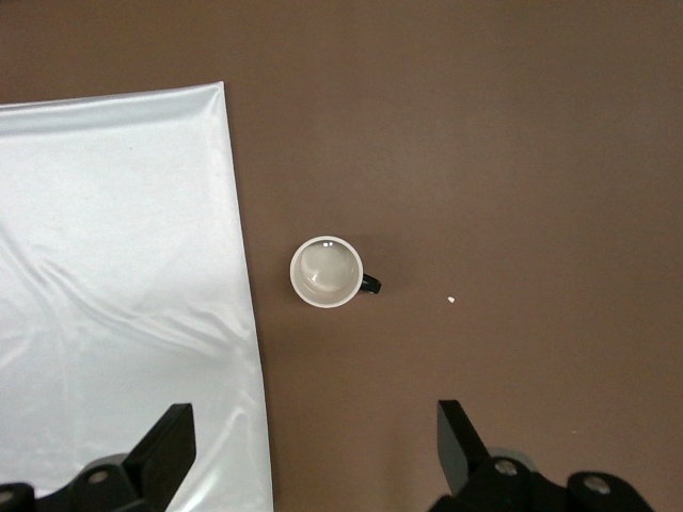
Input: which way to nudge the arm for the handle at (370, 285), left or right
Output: right
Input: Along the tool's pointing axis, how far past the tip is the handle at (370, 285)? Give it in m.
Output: 0.443 m
